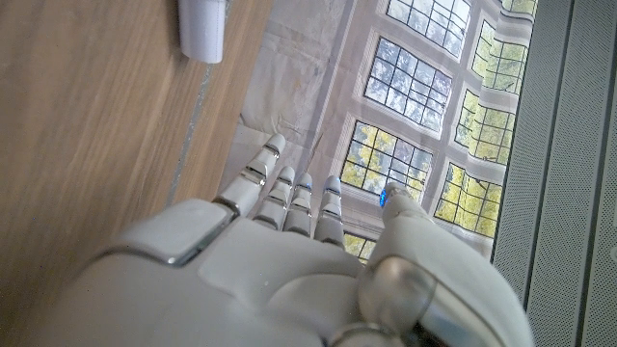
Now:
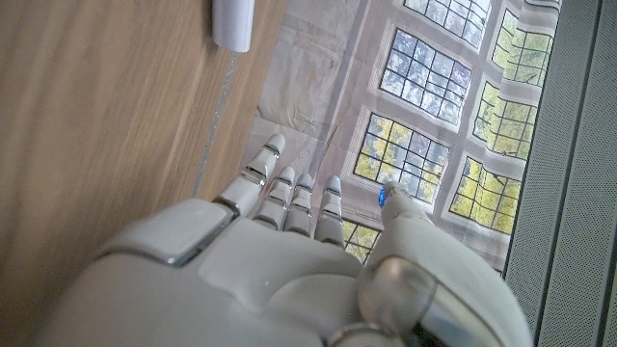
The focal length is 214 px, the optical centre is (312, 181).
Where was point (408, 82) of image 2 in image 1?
[391, 90]
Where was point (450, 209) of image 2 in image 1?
[435, 215]
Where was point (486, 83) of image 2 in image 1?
[466, 91]
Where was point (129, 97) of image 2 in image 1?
[74, 117]
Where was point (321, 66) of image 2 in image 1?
[305, 74]
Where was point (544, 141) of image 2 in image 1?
[522, 145]
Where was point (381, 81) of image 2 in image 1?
[365, 88]
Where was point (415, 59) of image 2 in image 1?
[398, 67]
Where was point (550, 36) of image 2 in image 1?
[525, 46]
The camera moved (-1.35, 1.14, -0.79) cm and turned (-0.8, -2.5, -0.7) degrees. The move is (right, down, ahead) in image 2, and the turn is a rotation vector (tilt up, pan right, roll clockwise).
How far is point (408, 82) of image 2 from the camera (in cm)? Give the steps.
Same point in image 1: (391, 90)
Lens distortion: small, but non-square pixels can throw off triangulation
Depth by eye ≈ 60.1 cm
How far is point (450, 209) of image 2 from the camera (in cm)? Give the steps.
Same point in image 1: (435, 215)
Lens distortion: small
Without the rotation = (435, 215) rotated by (0.8, 2.5, 0.7) degrees = (447, 214)
Parallax in y = 214 - 209 = 5 px, too small to triangulate
Depth by eye ≈ 64.6 cm
